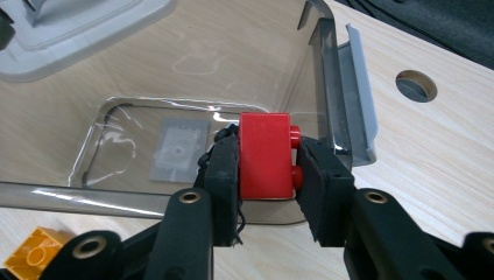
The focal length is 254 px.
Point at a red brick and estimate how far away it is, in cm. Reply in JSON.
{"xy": [264, 155], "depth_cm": 9.7}
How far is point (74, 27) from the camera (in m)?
0.33
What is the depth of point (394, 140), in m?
0.27
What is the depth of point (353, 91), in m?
0.14
